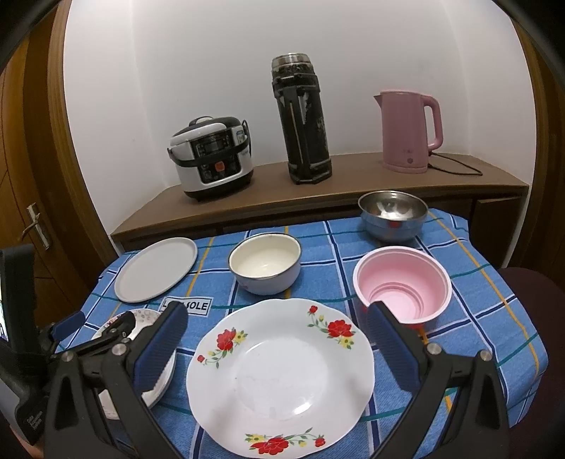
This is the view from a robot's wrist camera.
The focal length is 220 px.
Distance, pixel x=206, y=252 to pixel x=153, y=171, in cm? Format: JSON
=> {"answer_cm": 58.7}
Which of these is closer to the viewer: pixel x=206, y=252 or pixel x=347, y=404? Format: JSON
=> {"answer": "pixel x=347, y=404"}
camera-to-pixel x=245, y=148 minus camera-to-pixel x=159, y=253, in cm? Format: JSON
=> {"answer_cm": 8.9}
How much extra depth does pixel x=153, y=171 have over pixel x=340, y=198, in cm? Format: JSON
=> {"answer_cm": 31.4}
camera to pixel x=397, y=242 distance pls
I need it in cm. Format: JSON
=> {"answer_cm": 32.5}
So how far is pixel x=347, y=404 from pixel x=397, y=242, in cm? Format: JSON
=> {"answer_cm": 27.5}
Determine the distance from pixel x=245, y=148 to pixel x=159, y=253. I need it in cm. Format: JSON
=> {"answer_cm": 34.1}
